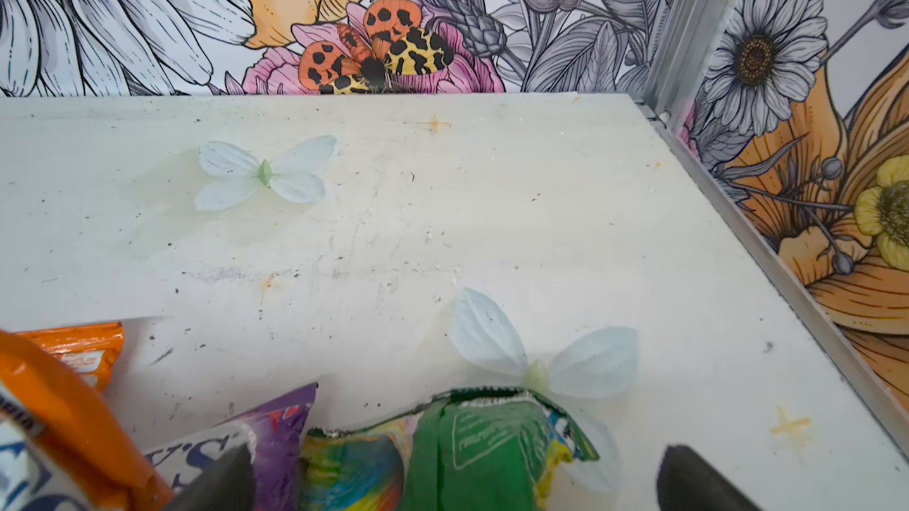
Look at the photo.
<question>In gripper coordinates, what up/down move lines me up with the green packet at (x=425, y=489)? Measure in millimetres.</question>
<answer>Down: 36 millimetres.</answer>
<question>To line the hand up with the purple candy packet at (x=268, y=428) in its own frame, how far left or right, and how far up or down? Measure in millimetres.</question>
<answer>Left: 72 millimetres, then down: 52 millimetres.</answer>
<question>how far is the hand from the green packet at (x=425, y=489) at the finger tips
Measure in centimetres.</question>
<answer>4.2 centimetres.</answer>
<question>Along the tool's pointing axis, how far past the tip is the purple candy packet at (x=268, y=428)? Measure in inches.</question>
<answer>2.1 inches.</answer>
